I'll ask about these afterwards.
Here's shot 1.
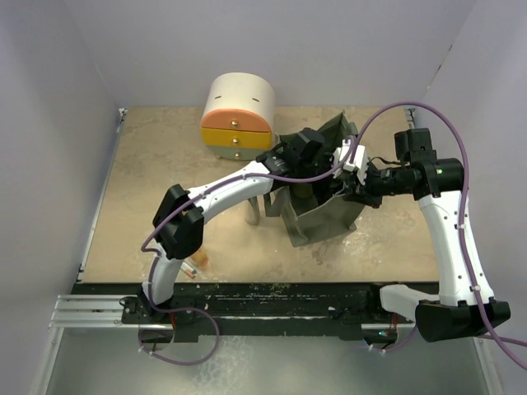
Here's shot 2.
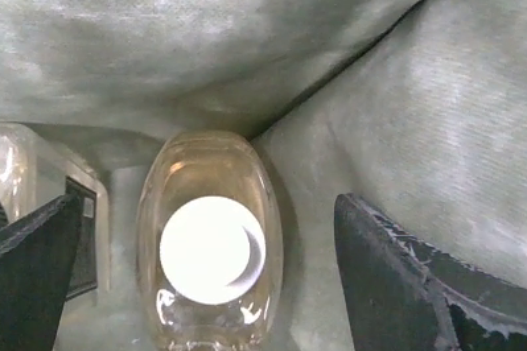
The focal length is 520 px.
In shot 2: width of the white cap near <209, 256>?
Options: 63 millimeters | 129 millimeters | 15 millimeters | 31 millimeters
31 millimeters

